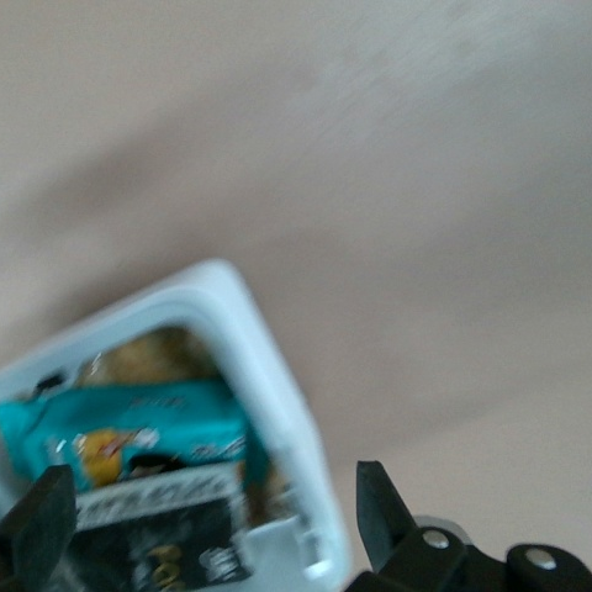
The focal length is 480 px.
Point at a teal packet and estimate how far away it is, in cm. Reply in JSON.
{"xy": [115, 432], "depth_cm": 20.0}
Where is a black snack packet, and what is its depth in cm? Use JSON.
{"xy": [169, 533], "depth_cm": 19.2}
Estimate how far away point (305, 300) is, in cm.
29.7
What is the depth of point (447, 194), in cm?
27.7
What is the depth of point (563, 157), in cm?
26.9
